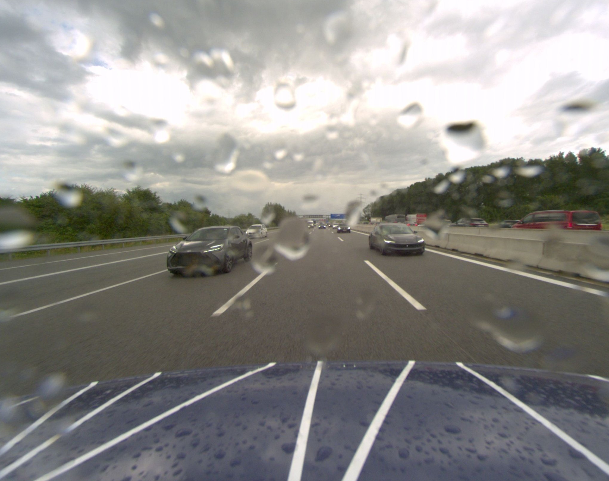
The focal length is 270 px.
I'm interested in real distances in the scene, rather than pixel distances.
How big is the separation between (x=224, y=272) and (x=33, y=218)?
34.9m

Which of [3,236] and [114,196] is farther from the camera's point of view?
[114,196]

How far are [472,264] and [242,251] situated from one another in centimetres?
850

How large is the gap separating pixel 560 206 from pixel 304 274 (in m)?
75.3

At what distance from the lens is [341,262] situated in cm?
1107

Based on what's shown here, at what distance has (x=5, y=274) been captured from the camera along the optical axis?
37.7 ft

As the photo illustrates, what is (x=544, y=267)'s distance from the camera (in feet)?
24.4

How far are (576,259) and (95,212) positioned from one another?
135ft

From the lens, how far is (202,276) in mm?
9106

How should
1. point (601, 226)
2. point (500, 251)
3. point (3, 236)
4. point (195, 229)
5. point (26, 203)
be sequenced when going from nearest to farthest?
point (500, 251)
point (601, 226)
point (3, 236)
point (26, 203)
point (195, 229)

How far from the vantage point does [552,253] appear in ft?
23.9

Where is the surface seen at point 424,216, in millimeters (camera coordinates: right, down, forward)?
(31104, -6184, 67470)

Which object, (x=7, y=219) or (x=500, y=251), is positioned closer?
(x=500, y=251)

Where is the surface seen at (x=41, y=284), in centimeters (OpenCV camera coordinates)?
(-820, 133, 915)

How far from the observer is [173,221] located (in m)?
50.3

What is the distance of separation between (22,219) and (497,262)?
1621 inches

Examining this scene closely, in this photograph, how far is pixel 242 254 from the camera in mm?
10616

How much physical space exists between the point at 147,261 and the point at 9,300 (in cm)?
671

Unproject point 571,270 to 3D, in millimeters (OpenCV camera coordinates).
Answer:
(6924, 786, 6619)

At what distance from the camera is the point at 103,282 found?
8.98 m

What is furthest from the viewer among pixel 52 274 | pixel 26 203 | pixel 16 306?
pixel 26 203

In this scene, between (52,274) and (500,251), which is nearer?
(500,251)

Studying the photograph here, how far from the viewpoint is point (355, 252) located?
558 inches
